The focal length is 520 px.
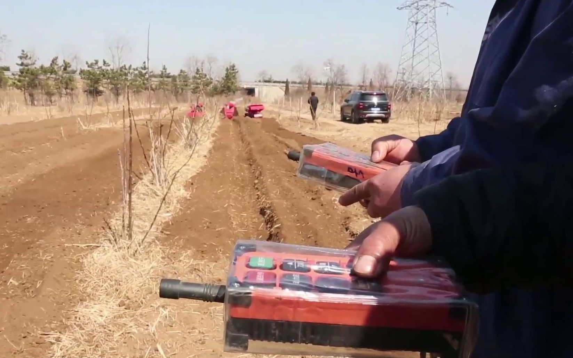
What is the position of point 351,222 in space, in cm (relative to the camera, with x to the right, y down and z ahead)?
(79, 53, 630)

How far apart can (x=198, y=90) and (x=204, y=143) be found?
165 inches

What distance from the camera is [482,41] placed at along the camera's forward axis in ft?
3.99

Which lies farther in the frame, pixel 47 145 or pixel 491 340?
pixel 47 145

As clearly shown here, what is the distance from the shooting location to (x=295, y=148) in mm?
13617

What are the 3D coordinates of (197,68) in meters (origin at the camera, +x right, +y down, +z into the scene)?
(-1.84, -2.28, 10.65)

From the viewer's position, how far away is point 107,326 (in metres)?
3.83

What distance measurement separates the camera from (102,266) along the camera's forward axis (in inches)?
187

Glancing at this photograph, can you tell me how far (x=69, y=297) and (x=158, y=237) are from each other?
5.66 ft

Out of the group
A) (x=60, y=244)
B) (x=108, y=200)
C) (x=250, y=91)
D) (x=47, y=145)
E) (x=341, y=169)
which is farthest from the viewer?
(x=250, y=91)

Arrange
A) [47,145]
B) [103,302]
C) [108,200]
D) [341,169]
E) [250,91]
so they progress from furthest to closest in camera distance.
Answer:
1. [250,91]
2. [47,145]
3. [108,200]
4. [103,302]
5. [341,169]

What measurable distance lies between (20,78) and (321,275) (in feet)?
137

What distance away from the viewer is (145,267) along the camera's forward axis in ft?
15.9

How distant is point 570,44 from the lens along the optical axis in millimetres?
861

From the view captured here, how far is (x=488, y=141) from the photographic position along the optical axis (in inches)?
37.6

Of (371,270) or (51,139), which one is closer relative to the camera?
(371,270)

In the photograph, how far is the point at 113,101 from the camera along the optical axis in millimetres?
33562

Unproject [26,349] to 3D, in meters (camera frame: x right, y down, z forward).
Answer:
(-1.77, 1.16, 3.51)

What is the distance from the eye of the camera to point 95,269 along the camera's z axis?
4.69m

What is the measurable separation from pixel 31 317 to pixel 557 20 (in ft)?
13.2

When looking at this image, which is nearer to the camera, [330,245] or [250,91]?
[330,245]

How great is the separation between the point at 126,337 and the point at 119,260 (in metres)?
1.30

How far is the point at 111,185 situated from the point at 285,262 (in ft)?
25.3
